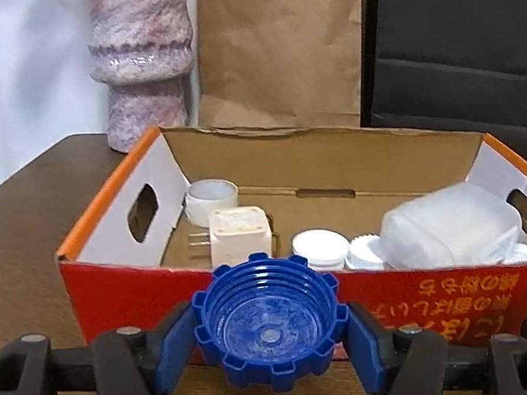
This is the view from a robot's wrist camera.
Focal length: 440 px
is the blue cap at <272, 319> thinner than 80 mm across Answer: Yes.
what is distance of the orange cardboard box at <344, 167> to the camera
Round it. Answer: 43 cm.
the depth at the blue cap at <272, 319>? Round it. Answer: The camera is 15 cm from the blue cap at <272, 319>.
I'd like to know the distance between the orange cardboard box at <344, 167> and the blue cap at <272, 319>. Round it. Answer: About 29 cm.
